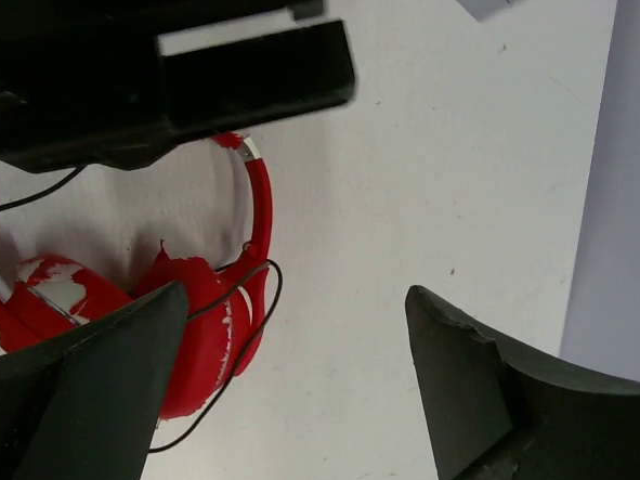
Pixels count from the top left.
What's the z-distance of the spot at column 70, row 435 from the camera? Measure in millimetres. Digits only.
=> 79
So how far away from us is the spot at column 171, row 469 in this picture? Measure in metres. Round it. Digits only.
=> 0.31
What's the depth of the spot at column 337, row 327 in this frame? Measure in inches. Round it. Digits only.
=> 14
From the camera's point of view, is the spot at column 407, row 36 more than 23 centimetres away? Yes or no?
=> yes
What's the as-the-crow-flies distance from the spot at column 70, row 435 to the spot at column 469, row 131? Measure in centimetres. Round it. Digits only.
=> 38
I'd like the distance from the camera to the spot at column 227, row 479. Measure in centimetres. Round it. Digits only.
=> 34
